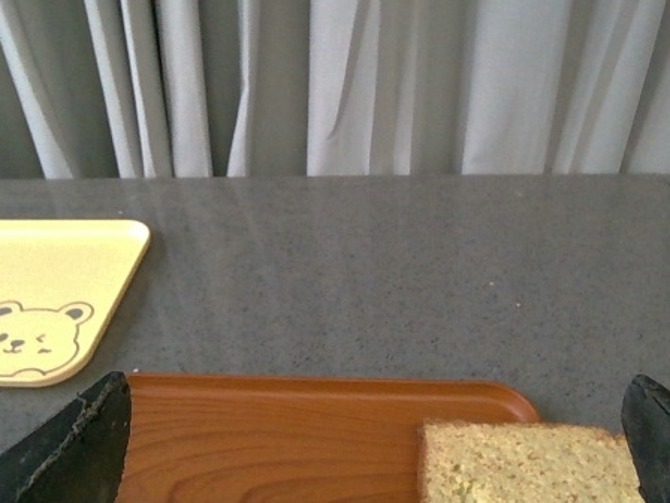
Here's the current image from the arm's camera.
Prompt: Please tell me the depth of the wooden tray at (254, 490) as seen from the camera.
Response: 35.1 cm

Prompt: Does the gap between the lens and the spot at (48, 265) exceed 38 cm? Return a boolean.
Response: true

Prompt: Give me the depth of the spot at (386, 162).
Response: 70.6 cm

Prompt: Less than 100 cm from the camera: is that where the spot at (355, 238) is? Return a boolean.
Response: true

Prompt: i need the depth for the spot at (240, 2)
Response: 61.4 cm

